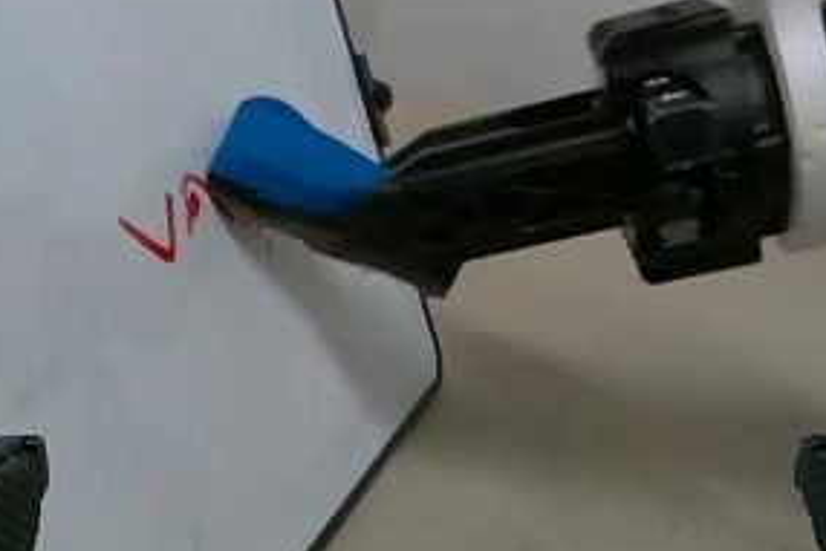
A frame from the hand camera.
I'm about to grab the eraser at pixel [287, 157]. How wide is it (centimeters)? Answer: Roughly 2.2 centimeters
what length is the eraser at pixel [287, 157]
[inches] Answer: Roughly 1.5 inches
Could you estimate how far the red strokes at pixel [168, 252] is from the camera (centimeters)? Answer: Roughly 26.0 centimeters
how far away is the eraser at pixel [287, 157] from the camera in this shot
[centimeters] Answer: Roughly 27.6 centimeters
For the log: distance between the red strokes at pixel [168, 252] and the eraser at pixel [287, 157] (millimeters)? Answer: Roughly 40 millimeters
